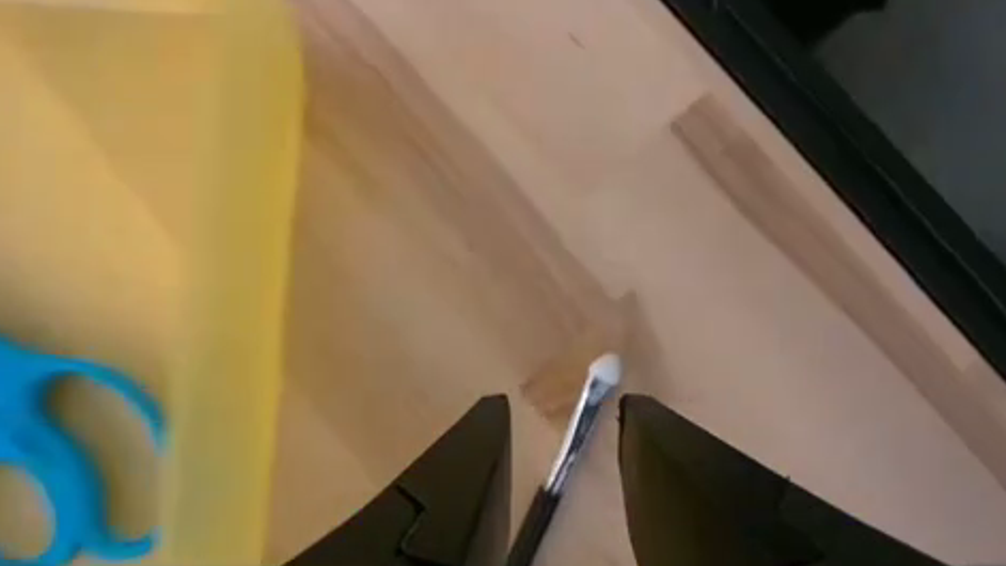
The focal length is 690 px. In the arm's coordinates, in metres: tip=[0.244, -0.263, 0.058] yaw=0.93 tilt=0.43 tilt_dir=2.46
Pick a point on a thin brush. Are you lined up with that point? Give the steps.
Thin brush: at (596, 374)
Spot straight below the gripper: (540, 397)
Gap right in the picture: about 0.015 m
Gap up in the picture: about 0.006 m
Picture right, in the arm's axes = (cos(yaw), sin(yaw)) = (cos(0.93), sin(0.93)) = (0.598, 0.802)
Picture up, in the arm's axes = (-sin(yaw), cos(yaw)) = (-0.802, 0.598)
Move = gap right * picture right + gap up * picture up = 0.015 * (0.598, 0.802) + 0.006 * (-0.802, 0.598) = (0.004, 0.016) m
Target = tip + move = (0.244, -0.263) + (0.004, 0.016) = (0.248, -0.247) m
Distance to move = sqrt(0.004^2 + 0.016^2) = 0.016 m
Lined up (within 0.02 m)? 0.016 < 0.02, so yes
